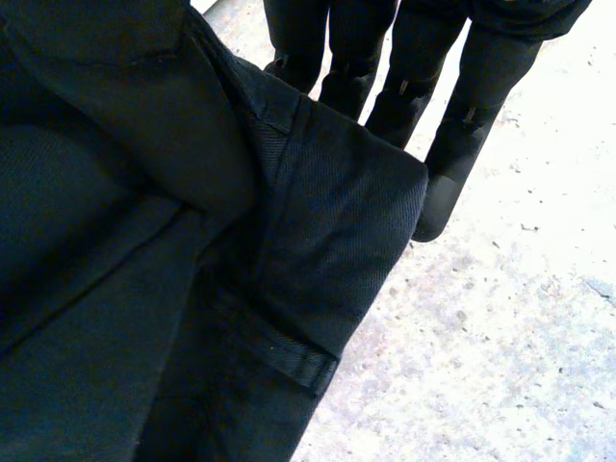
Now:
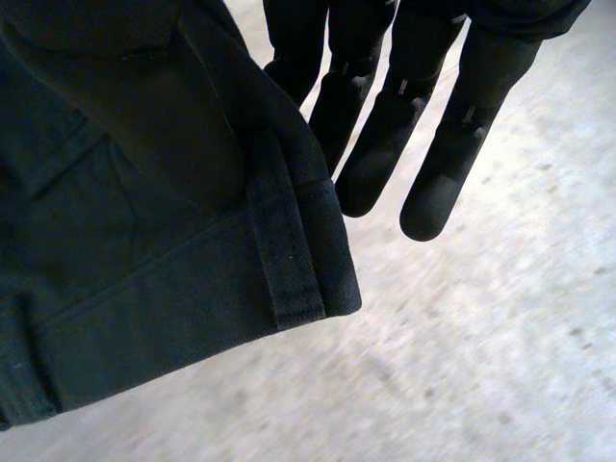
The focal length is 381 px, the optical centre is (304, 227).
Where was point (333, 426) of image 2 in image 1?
[553, 340]
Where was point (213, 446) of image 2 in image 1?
[443, 354]
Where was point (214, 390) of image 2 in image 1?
[436, 310]
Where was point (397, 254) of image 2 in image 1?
[611, 172]
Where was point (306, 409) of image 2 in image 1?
[524, 325]
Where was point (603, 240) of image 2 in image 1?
out of view
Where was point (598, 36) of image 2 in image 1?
out of view
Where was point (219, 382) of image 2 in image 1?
[440, 304]
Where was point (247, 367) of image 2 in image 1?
[463, 291]
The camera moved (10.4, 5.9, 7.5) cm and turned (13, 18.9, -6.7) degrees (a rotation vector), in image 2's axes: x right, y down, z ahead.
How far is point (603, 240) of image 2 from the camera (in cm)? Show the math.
Same point in image 1: out of view, so can't triangulate
Depth ≈ 64.7 cm
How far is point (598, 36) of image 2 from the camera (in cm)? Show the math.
Same point in image 1: out of view, so can't triangulate
Depth ≈ 88.1 cm
